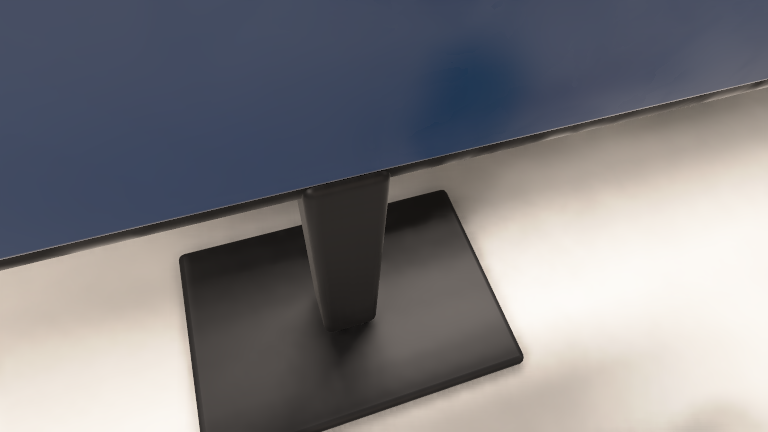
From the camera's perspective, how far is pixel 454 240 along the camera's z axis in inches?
17.54

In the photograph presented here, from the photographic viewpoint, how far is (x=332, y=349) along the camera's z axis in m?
0.39

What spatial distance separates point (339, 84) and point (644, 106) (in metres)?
0.16

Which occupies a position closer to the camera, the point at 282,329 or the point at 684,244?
the point at 282,329

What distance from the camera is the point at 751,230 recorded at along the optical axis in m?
0.48

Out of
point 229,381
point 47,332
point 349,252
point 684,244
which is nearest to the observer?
point 349,252

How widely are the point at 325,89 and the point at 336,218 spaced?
9.3 centimetres

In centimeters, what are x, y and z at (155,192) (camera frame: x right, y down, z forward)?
(-8.3, -0.9, 17.5)

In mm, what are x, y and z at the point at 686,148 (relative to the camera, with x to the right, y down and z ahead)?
(339, -76, 536)

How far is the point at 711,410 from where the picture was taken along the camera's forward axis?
389mm

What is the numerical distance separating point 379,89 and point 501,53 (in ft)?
0.15

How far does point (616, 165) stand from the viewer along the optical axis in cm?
51.8

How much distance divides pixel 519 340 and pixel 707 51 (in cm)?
27.0

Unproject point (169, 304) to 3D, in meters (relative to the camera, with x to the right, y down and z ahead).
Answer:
(-0.185, 0.076, 0.412)

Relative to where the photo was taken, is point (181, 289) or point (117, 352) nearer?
point (117, 352)

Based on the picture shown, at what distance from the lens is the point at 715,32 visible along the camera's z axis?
0.20 meters

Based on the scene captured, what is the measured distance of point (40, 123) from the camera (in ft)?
0.44

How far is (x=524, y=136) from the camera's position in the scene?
9.46 inches

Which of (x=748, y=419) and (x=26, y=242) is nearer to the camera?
(x=26, y=242)

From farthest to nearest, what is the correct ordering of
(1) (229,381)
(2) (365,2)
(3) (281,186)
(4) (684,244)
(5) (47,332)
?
(4) (684,244)
(5) (47,332)
(1) (229,381)
(3) (281,186)
(2) (365,2)

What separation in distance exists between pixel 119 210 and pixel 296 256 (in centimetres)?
25.6

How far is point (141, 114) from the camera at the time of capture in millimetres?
144

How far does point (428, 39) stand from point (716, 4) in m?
0.12
